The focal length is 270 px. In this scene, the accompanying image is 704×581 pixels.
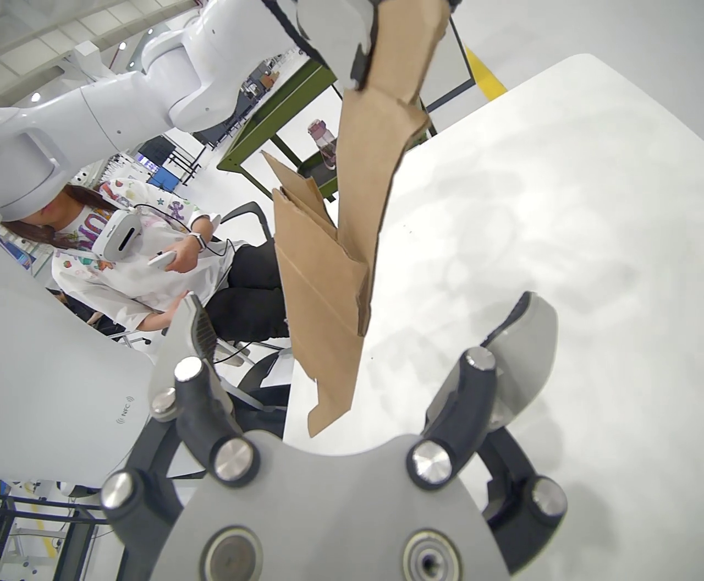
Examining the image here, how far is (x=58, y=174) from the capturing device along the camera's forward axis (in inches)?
13.45

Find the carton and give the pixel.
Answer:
(321, 308)

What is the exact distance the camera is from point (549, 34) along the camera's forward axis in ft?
4.351

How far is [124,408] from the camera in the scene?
36.0 centimetres

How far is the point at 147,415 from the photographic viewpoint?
1.272ft

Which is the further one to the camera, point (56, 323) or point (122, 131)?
point (122, 131)

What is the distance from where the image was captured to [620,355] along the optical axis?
0.207 metres

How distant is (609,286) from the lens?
233mm

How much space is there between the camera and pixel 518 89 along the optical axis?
0.420 meters

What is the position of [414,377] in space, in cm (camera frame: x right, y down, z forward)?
(9.1, 12.4, 32.5)

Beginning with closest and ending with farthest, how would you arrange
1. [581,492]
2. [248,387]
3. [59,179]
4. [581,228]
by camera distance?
[581,492]
[581,228]
[59,179]
[248,387]

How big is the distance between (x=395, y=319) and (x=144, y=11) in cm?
712.8

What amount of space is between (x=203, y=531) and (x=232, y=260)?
3.140 ft

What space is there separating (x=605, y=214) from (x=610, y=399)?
0.192 m

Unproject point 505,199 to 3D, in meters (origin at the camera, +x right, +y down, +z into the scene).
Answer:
(0.225, -0.109, 0.348)

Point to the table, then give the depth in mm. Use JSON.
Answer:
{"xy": [549, 193], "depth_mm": 310}

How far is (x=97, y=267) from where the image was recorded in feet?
2.328

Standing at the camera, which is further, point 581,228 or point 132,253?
point 132,253

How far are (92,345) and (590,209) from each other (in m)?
0.661
